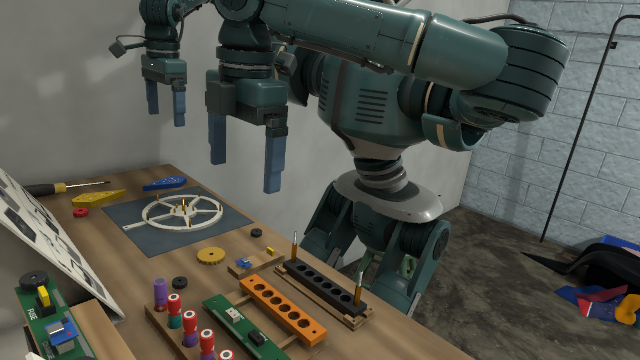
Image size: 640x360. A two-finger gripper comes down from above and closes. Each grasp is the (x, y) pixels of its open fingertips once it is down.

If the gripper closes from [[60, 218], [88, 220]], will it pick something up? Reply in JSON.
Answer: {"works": false, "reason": "slips"}

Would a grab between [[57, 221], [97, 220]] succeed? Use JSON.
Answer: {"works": false, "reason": "misses"}

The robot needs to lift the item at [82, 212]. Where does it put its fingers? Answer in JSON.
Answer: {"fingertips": [[67, 214], [94, 216]]}

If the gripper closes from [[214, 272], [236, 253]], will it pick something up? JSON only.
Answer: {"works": false, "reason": "slips"}

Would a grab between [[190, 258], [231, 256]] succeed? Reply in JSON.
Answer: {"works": true}

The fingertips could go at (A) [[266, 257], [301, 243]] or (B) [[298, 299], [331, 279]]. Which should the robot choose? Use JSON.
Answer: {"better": "B", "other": "misses"}

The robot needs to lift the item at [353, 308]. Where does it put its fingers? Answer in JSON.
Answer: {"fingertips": [[354, 280], [373, 292]]}

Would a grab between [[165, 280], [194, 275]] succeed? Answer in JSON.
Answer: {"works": false, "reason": "slips"}

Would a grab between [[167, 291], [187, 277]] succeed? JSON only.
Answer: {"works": true}

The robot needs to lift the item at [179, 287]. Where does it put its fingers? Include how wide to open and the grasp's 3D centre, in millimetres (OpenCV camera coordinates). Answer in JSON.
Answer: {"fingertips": [[165, 287], [195, 283]], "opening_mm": 49, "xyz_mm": [-243, 183, 676]}

